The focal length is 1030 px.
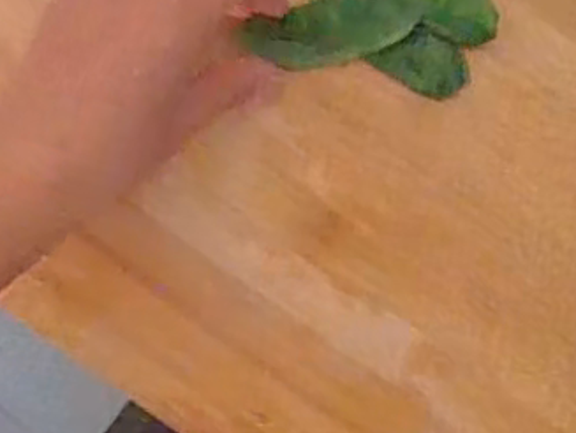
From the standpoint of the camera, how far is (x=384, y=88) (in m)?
0.401

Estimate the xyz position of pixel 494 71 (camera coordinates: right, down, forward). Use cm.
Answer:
(8.0, -5.7, 39.8)

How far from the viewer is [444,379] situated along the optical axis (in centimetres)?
39.7

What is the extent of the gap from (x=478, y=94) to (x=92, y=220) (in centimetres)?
15.7

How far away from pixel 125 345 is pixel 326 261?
8.4 centimetres

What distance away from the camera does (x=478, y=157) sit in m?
0.400

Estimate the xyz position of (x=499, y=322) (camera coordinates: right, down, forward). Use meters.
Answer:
(0.082, 0.041, 0.398)

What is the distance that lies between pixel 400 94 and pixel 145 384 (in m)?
0.149

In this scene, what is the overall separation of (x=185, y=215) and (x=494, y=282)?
12.3 centimetres

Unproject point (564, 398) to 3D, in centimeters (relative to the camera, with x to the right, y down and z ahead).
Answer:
(10.6, 7.0, 39.7)

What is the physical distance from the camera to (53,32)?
14.01 inches

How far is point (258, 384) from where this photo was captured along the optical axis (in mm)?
398

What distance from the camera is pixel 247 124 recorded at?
40.0 centimetres

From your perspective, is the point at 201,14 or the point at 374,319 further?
the point at 374,319

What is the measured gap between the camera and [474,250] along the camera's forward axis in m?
0.400

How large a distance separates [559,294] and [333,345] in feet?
0.296

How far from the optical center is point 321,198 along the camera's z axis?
1.319 feet

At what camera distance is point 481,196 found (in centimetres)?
40.0

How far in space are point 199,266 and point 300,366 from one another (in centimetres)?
5.5

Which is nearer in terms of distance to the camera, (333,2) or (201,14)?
(201,14)

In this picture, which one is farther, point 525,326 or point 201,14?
point 525,326
